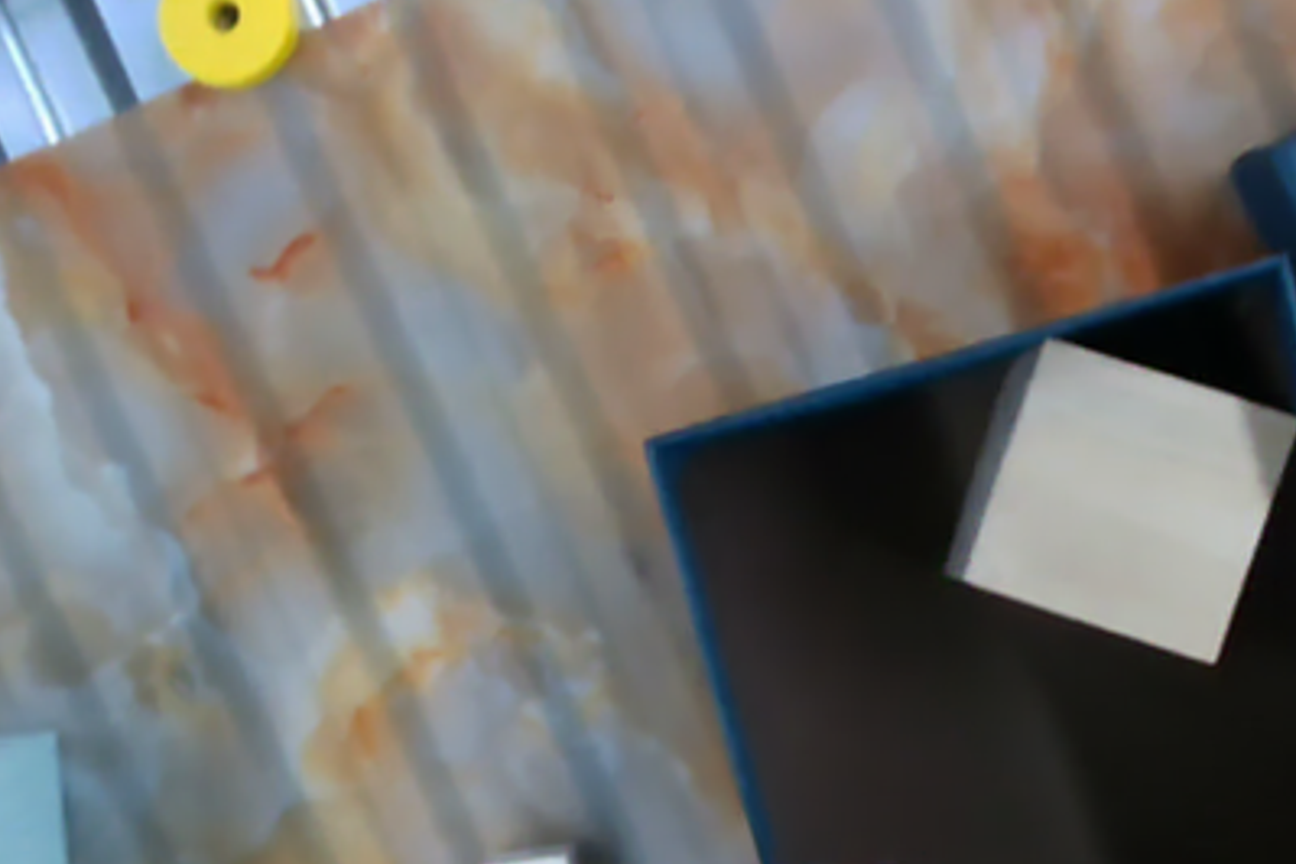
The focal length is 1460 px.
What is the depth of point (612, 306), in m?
0.395
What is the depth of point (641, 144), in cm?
39.2
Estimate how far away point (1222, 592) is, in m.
0.333
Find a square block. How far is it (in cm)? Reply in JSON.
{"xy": [1135, 456], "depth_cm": 33.3}
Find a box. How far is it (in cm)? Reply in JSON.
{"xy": [1135, 797], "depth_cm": 39.7}
